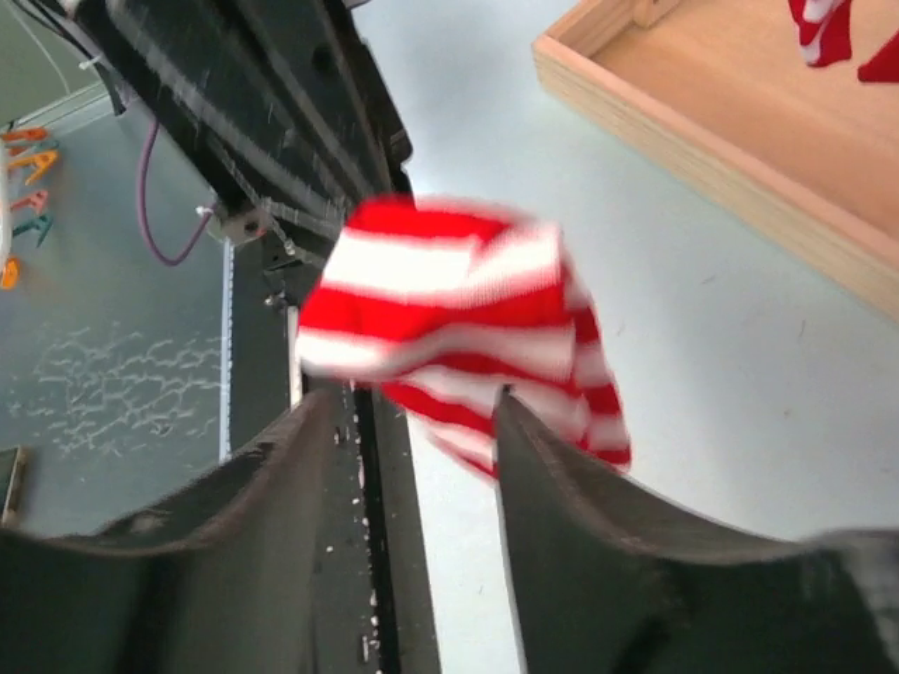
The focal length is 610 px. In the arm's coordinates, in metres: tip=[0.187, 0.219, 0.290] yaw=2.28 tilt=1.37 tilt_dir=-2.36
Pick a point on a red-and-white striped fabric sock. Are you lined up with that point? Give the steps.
Red-and-white striped fabric sock: at (448, 315)
Where the gripper would land if it went straight down: (558, 550)
Gap right in the picture ~ 0.014 m (measured parallel to the ground, though from here the point appears left of the landing spot)
Gap up in the picture ~ 0.017 m
Picture right, in the arm's axes = (cos(yaw), sin(yaw)) = (cos(2.28), sin(2.28)) = (-0.651, 0.759)
Picture up, in the arm's axes = (-sin(yaw), cos(yaw)) = (-0.759, -0.651)
Move = gap right * picture right + gap up * picture up = 0.014 * (-0.651, 0.759) + 0.017 * (-0.759, -0.651) = (-0.022, 0.000) m
New position = tip + move = (0.187, 0.219) + (-0.022, 0.000) = (0.165, 0.219) m
Distance to move = sqrt((-0.022)**2 + 0.000**2) = 0.022 m
Lined up (within 0.02 m)? 0.022 >= 0.02, so no
